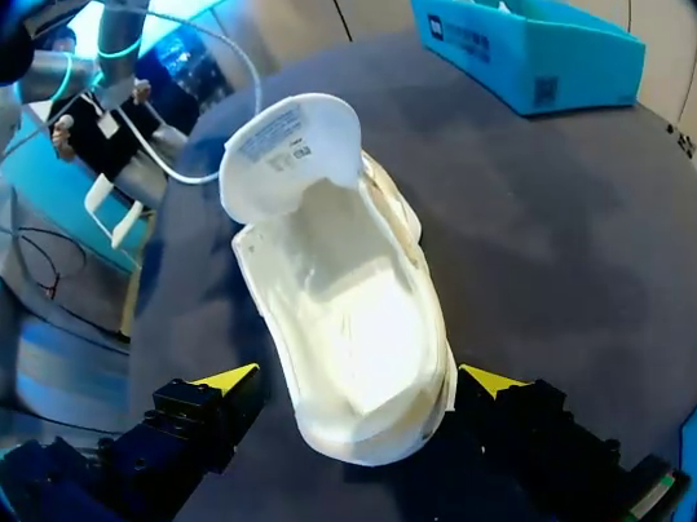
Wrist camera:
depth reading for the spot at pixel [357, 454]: 79 mm
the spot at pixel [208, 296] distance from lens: 292 mm
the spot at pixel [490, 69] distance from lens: 274 mm
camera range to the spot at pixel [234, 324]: 260 mm
